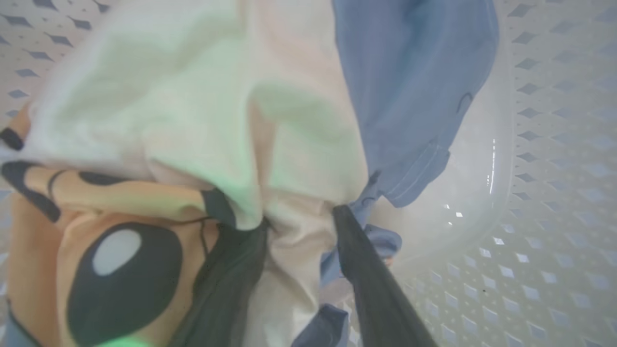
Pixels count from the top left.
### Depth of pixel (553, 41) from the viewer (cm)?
About 9.0 centimeters from the camera.

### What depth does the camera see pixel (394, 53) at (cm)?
I'd estimate 8.8 centimeters.

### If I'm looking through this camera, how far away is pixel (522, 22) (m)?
It's 0.095 meters away.

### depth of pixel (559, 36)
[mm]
Roughly 88 millimeters from the viewpoint.

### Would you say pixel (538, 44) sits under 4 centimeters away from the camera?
No.

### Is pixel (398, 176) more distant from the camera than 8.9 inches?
No.

